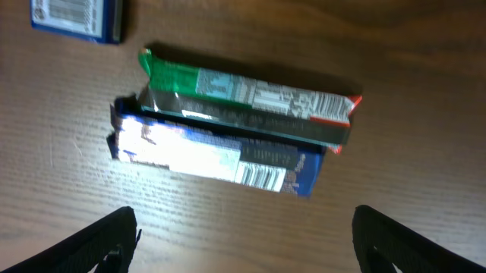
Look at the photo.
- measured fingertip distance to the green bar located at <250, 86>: 7.5 centimeters
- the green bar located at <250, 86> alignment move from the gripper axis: 0.5 centimeters to the right / 3.9 centimeters up
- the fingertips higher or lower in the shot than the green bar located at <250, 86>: lower
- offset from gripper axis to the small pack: 8.3 centimeters to the left / 7.5 centimeters up
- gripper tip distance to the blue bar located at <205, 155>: 6.2 centimeters
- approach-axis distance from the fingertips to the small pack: 6.5 centimeters
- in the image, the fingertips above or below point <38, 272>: above
